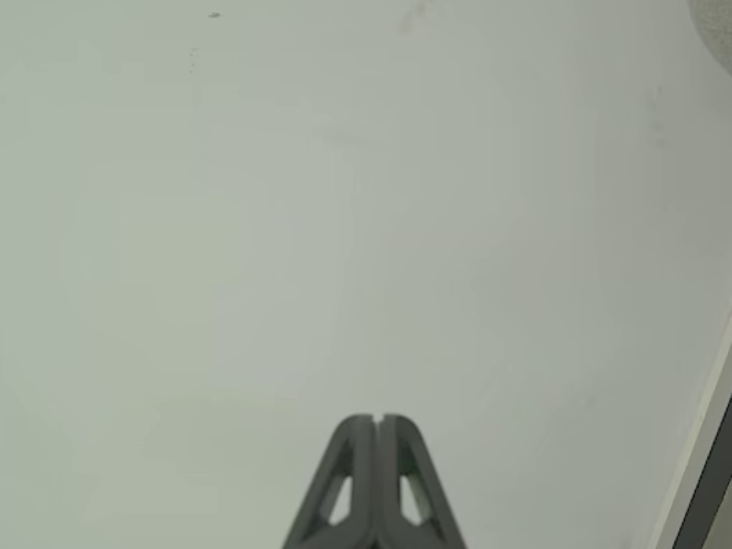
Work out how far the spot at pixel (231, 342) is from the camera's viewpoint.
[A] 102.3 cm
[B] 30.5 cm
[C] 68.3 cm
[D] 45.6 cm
[C]
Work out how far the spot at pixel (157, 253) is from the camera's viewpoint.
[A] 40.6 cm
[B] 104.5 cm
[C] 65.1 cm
[C]
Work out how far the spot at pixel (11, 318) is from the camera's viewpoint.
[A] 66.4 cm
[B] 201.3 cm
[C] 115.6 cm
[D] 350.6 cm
[A]
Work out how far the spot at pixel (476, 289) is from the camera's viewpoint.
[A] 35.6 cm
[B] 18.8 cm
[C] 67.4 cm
[C]
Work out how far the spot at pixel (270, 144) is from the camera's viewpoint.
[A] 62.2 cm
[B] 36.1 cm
[A]
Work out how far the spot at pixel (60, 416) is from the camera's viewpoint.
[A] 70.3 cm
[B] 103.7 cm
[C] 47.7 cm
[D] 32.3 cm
[A]
